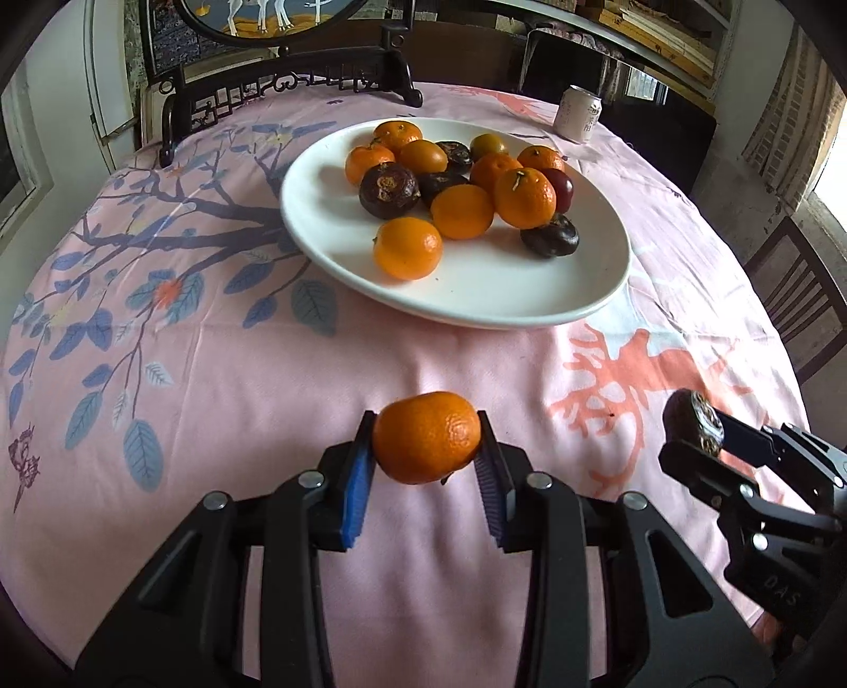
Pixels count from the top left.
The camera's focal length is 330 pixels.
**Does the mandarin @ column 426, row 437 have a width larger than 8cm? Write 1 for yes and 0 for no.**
0

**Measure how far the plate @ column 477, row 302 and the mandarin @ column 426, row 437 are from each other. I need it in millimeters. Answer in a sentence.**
The straight-line distance between the plate @ column 477, row 302 and the mandarin @ column 426, row 437 is 104mm.

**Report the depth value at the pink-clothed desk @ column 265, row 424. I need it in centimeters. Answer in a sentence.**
Relative to the camera, the pink-clothed desk @ column 265, row 424 sits at a depth of 13.3cm.

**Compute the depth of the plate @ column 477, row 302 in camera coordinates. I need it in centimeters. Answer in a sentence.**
Measured from the camera, the plate @ column 477, row 302 is 18.0cm away.

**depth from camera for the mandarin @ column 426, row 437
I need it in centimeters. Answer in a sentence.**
From the viewpoint of this photo, the mandarin @ column 426, row 437 is 9.3cm away.

